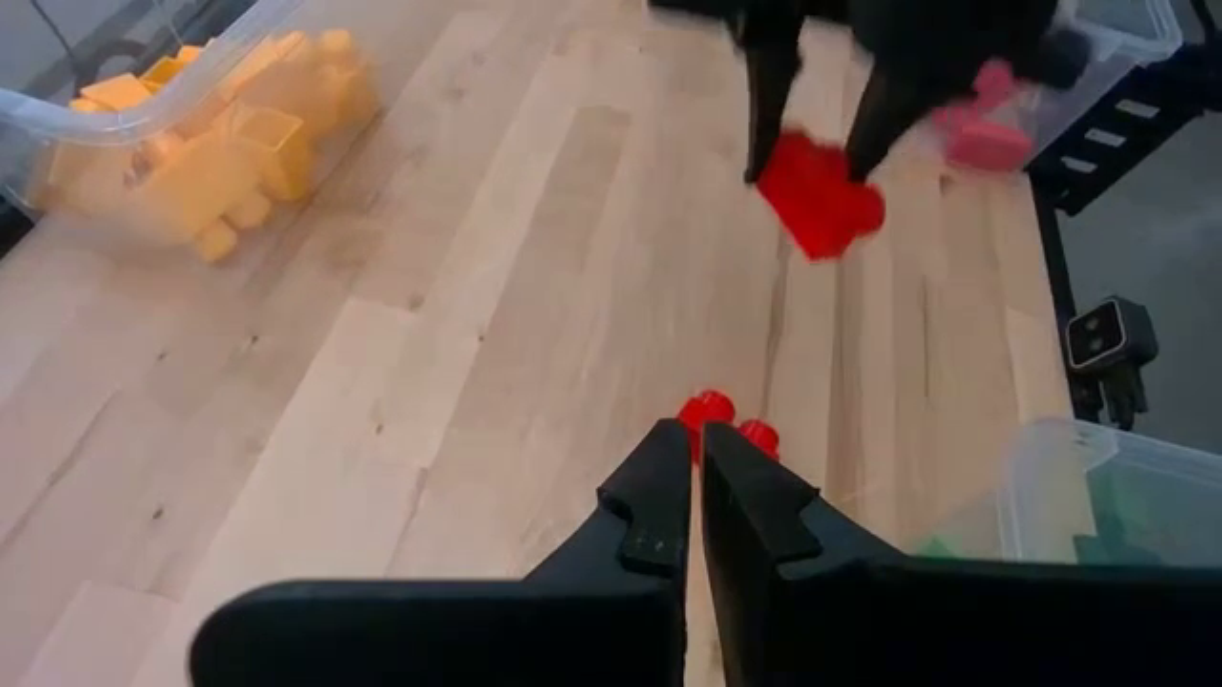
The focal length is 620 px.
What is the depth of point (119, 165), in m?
0.314
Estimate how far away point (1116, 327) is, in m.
0.436
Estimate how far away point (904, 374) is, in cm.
44.4
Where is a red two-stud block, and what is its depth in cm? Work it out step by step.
Pixel: (829, 208)
Edge pixels: (779, 140), (854, 239)
Size in pixels = √((854 - 779)² + (239 - 140)²) = 124 px
Actual size ≈ 6.0 cm
Depth = focal length × actual size / size in pixels = 620 × 6.0 / 124 = 30.0 cm
